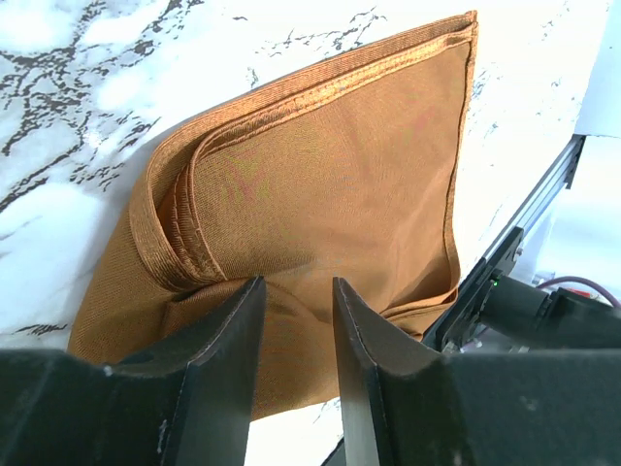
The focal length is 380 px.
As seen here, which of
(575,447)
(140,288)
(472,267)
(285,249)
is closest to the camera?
(575,447)

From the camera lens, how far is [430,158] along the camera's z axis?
221 mm

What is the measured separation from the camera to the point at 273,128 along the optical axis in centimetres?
12.8

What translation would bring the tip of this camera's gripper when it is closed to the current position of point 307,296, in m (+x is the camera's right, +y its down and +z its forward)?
(0.004, 0.008, 0.024)

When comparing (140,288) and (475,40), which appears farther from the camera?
(475,40)

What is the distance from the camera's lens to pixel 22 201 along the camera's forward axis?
0.085 metres

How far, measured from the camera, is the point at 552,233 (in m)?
0.662

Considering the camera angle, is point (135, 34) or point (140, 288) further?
point (140, 288)

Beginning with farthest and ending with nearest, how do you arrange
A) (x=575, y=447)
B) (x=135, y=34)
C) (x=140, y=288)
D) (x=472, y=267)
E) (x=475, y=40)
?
(x=472, y=267)
(x=475, y=40)
(x=140, y=288)
(x=135, y=34)
(x=575, y=447)

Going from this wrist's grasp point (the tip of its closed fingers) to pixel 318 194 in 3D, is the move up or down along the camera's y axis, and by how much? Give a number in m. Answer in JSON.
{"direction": "up", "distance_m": 0.036}

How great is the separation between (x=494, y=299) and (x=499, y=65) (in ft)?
0.844

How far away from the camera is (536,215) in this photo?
1.716ft

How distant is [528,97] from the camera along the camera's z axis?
0.322 meters

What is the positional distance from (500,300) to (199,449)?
41.2 cm

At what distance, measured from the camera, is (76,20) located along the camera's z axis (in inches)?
3.17

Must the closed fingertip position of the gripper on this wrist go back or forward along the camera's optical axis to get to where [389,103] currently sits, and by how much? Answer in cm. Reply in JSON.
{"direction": "forward", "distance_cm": 2.2}

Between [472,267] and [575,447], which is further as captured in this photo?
[472,267]

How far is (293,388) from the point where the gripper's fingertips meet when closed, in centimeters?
4.7

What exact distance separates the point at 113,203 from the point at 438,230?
22.6cm

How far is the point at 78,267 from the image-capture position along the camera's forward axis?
0.100 m

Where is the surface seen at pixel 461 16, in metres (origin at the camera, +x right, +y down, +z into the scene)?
(0.076, -0.113, 0.192)

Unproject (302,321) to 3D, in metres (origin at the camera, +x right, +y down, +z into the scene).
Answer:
(-0.005, 0.037, 0.168)

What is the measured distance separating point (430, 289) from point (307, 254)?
16.8 centimetres

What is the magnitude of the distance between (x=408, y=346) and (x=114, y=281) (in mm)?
80

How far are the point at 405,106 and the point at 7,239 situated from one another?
162mm

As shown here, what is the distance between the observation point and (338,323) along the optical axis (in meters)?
0.113

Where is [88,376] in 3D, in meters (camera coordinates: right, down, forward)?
(-0.024, 0.015, 0.040)
